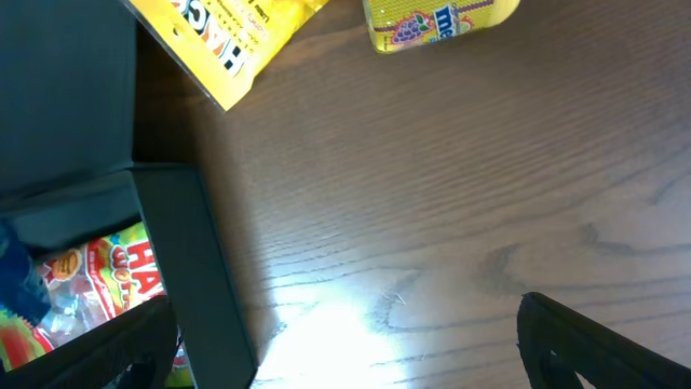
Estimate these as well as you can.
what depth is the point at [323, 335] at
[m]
0.288 m or so.

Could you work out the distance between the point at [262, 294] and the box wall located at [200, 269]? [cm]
Looks like 6.2 cm.

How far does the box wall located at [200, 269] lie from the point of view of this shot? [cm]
Somewhere near 24.6 cm.

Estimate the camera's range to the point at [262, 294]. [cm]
That's 28.8 cm.

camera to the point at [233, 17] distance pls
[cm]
Its depth is about 23.2 cm.

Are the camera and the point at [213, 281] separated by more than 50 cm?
Nope

